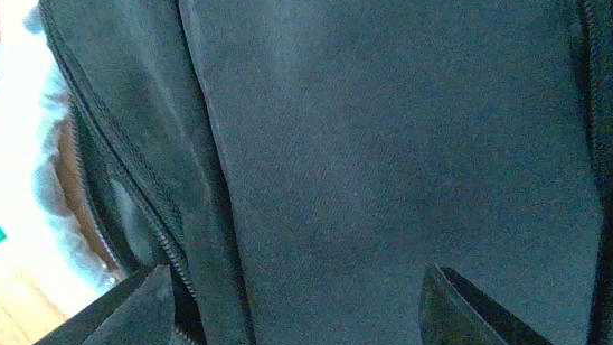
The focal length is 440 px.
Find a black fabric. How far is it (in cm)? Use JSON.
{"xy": [331, 53], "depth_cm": 11.9}
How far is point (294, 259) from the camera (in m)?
0.122
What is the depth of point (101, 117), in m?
0.117
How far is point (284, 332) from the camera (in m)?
0.124
